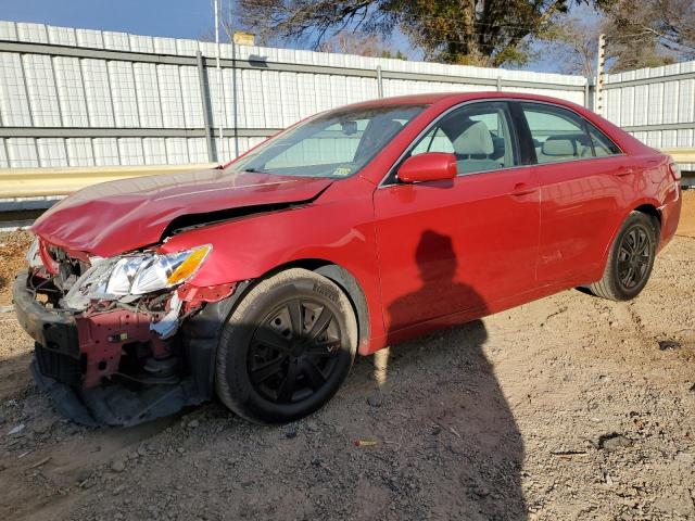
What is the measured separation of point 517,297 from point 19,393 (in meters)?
3.15

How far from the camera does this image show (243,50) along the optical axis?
9.43 m

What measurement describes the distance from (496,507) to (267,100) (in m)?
8.79

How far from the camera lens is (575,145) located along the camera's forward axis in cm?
401

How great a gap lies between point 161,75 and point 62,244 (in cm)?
679

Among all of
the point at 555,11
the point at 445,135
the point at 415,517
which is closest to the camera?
the point at 415,517

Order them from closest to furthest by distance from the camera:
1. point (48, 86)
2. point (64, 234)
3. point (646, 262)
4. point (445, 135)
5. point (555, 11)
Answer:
point (64, 234) → point (445, 135) → point (646, 262) → point (48, 86) → point (555, 11)

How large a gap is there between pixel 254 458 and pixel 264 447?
0.09 m

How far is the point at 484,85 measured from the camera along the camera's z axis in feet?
41.7

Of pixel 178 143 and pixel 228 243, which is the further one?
pixel 178 143

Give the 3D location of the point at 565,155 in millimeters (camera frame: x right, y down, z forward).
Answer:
(1570, -755, 3900)

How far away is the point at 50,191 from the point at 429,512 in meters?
6.08

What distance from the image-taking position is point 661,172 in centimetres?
448

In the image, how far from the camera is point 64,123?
7.90 meters

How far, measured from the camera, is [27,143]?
25.1ft

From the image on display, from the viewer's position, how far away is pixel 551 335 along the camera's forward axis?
3.91m

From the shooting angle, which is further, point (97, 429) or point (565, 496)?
point (97, 429)

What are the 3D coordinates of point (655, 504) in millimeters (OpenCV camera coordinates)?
(1226, 971, 2154)

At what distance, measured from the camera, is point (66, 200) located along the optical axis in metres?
3.21

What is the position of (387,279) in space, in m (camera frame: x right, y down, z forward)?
(0.22, 0.10, 2.95)

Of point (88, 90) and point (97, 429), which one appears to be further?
point (88, 90)

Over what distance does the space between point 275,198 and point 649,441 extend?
2147mm

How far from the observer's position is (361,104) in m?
3.93
